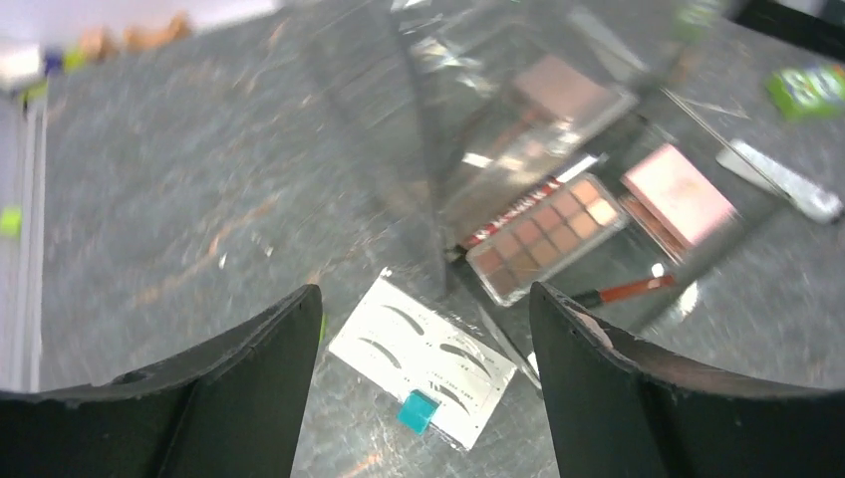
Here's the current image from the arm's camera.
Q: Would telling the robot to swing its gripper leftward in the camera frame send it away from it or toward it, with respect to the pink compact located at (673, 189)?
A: away from it
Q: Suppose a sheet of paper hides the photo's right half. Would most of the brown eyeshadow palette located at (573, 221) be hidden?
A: yes
